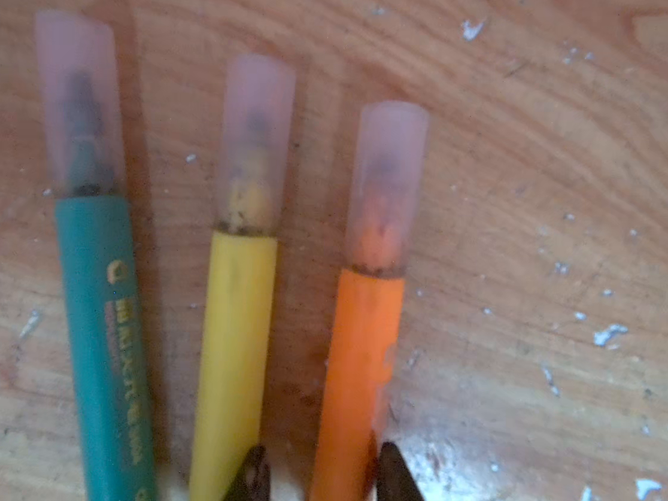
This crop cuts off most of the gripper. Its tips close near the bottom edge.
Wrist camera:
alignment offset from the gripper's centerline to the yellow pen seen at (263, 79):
left: 0.011 metres; up: 0.076 metres
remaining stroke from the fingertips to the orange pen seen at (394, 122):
0.039 metres
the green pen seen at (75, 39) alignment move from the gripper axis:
left: 0.053 metres; up: 0.084 metres
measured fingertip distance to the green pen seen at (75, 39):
0.107 metres
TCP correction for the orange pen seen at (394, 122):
right: 0.021 metres; up: 0.067 metres
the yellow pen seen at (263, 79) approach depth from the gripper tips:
0.039 metres
